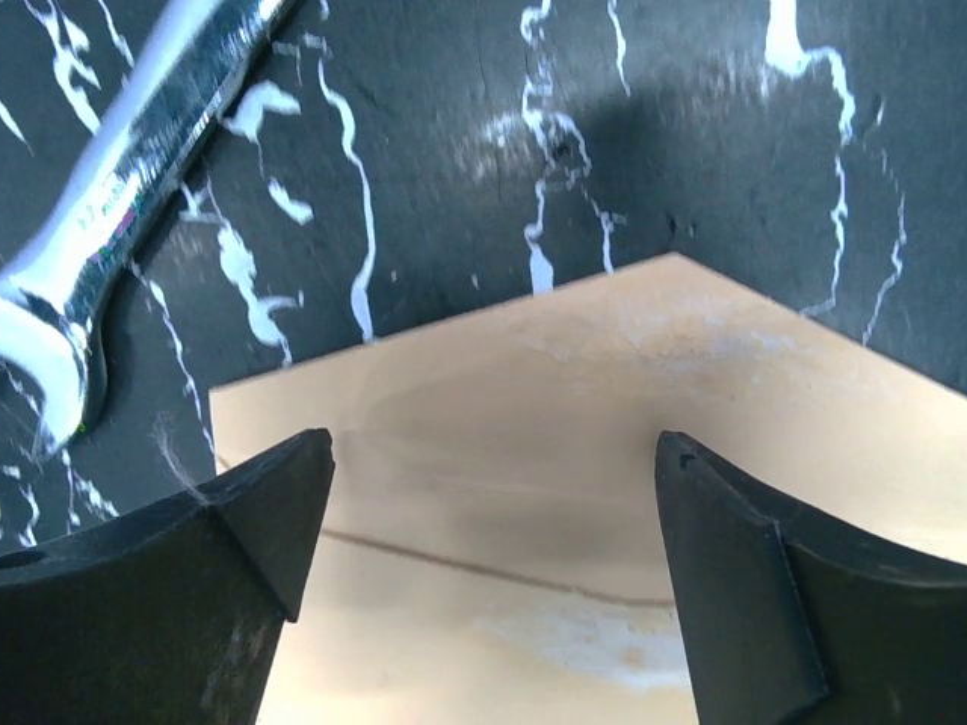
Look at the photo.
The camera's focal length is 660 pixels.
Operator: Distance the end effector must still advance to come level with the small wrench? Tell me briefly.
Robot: Around 2.8 centimetres to go.
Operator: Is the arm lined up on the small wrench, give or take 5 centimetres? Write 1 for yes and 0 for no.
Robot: 0
